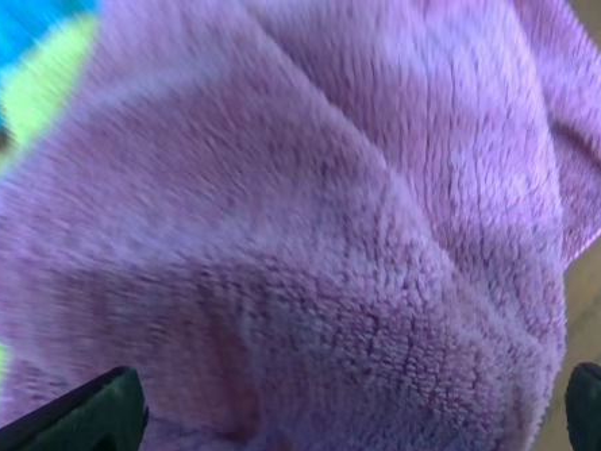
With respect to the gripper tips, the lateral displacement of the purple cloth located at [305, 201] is 1.1 cm left.
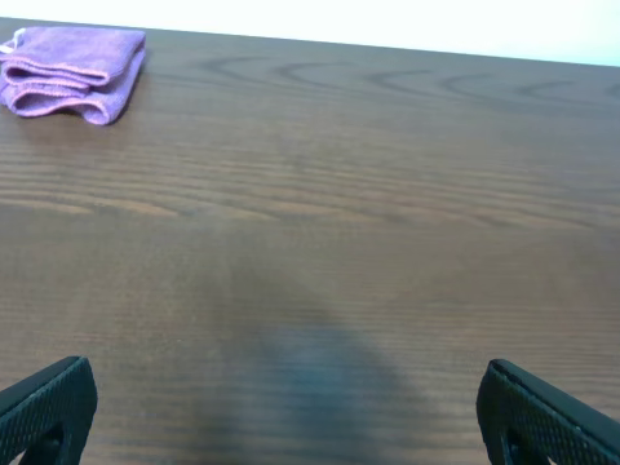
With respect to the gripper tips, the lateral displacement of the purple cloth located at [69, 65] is 18.9 cm left.
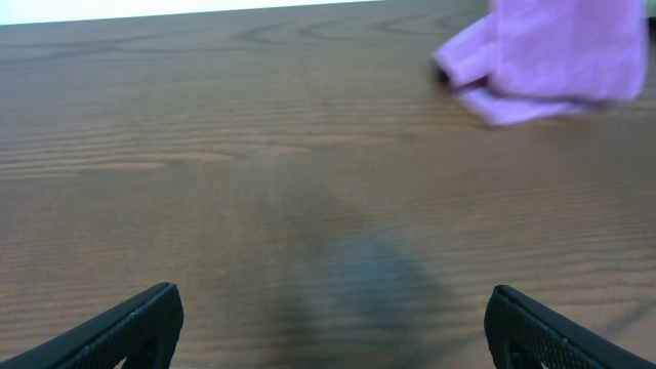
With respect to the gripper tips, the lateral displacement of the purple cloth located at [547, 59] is 21.9 cm right.
